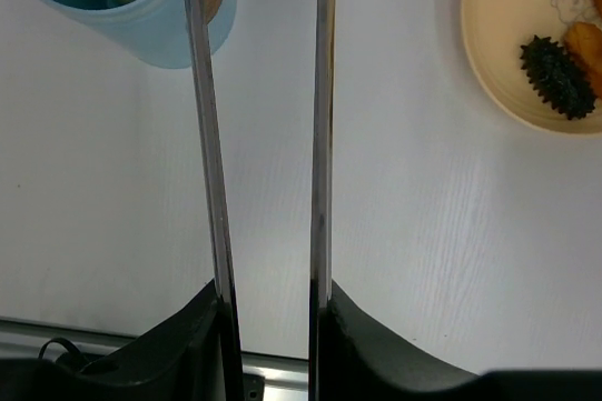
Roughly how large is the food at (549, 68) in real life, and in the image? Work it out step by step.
True span ≈ 7.3 cm
Edge pixels: (528, 43), (587, 115)
Span in the image = √((587 - 528)² + (115 - 43)²) = 93 px
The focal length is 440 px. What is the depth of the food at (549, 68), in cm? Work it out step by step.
Distance = focal length · true span / span in the image = 440 · 7.3 / 93 = 34.5 cm
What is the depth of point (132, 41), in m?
0.27
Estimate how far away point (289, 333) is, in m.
0.40
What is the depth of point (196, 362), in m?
0.08
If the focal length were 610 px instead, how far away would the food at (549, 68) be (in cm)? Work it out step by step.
Distance = focal length · true span / span in the image = 610 · 7.3 / 93 = 47.9 cm
